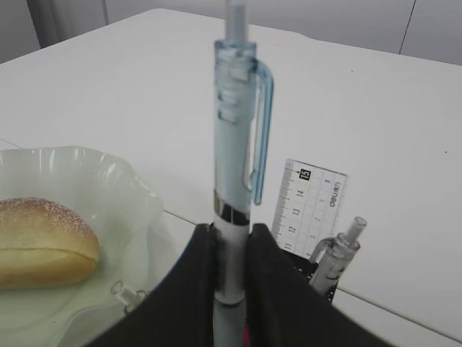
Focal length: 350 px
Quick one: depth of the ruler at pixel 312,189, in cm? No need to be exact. 17 centimeters
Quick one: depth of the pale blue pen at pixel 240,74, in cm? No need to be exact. 9 centimeters
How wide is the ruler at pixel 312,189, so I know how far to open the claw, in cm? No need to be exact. 3 centimeters
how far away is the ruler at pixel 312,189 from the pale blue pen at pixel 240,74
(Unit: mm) 94 millimeters
